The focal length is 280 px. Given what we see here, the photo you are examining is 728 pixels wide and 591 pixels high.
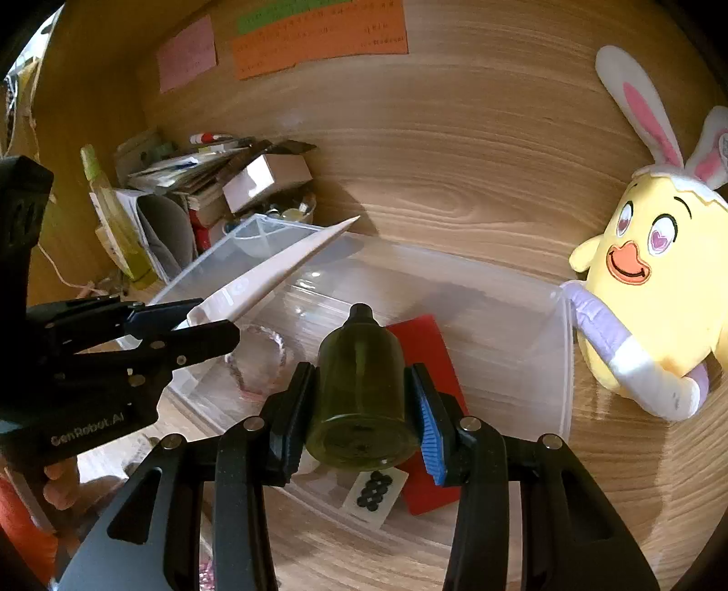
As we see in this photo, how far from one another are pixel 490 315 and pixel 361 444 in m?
0.140

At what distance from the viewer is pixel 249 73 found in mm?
228

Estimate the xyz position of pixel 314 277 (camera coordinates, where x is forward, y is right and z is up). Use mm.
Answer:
(254, -40, 22)

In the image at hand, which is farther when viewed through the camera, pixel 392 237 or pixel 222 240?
pixel 392 237

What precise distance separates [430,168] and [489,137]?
68mm

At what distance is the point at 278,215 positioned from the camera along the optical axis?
26.9 centimetres

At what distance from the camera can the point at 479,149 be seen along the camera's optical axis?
0.694 feet

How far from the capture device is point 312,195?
0.976 ft

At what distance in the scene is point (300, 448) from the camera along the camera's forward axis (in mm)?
80

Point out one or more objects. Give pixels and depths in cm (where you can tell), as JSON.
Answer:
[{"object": "tube", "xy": [282, 268], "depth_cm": 15.5}, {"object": "dark green bottle", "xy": [359, 382], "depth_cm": 9.5}, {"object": "red packet", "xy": [422, 345], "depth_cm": 18.2}, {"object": "pink bead bracelet", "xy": [259, 358]}]

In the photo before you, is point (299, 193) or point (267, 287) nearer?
point (267, 287)

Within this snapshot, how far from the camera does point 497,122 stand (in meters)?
0.187

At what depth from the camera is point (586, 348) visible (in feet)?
0.509

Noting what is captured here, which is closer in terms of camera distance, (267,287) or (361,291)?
(267,287)

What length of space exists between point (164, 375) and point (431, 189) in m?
0.269

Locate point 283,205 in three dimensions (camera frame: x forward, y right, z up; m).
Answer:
(0.280, -0.081, 0.103)

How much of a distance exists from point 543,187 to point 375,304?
0.636 feet

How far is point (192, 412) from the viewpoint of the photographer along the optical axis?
185 millimetres
